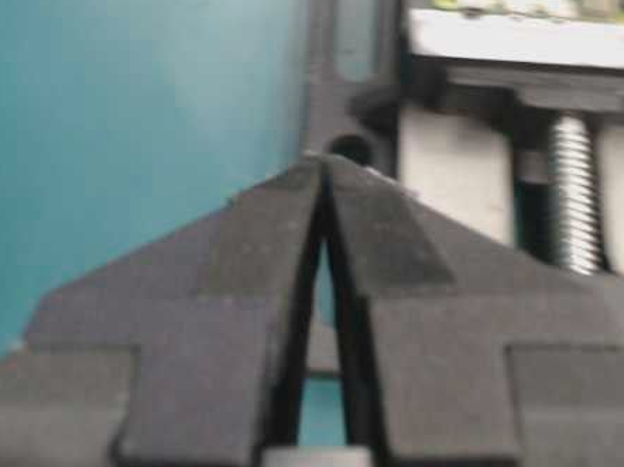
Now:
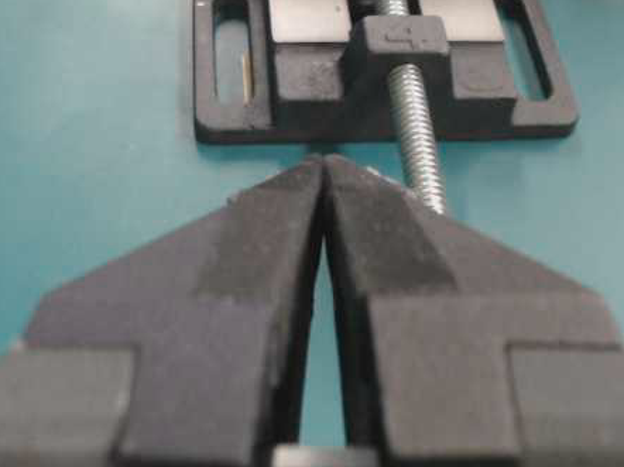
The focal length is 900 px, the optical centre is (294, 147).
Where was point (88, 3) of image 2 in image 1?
[167, 124]
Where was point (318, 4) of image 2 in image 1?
[469, 198]
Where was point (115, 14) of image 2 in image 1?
[200, 145]
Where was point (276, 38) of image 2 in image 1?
hidden
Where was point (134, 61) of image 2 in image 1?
hidden
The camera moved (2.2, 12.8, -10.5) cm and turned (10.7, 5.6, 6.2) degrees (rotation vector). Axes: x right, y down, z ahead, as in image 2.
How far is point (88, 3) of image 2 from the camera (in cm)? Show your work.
Match in image 1: (167, 124)
Lens distortion: small
With the camera's turn undone = (167, 124) rotated by (-10.7, -5.6, -6.2) degrees = (81, 314)
Shift in y = 314 - 3 = 311 px
Pixels from centre = 314 - 147 = 167 px
Depth = (focal length · move down - pixels from centre · move ahead) / shift = (900 · 12.8 - 167 · (-10.5)) / 311 = (11520 - (-1753.5)) / 311 = 13273.5 / 311 = 42.7 cm
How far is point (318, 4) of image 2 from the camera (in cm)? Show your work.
Match in image 1: (469, 198)
Lens distortion: small
With the camera's turn undone = (469, 198) rotated by (-10.7, -5.6, -6.2) degrees = (396, 353)
Shift in y = 353 - 4 = 349 px
Pixels from centre = 353 - 147 = 206 px
Depth = (focal length · move down - pixels from centre · move ahead) / shift = (900 · 12.8 - 206 · (-10.5)) / 349 = (11520 - (-2163)) / 349 = 13683 / 349 = 39.2 cm
